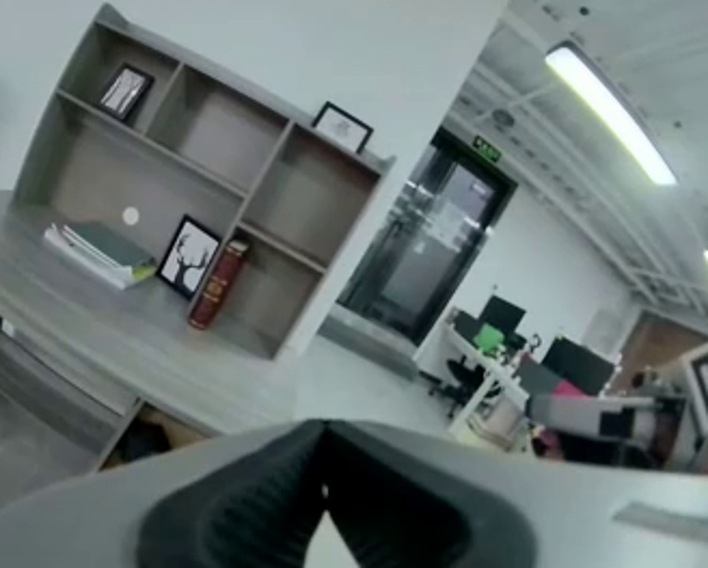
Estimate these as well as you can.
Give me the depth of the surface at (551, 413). around 9.5 in
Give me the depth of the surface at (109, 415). around 29.4 in
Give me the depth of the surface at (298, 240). around 33.4 in
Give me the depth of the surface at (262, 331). around 35.2 in
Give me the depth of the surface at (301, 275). around 34.6 in
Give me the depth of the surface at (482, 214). around 143.8 in
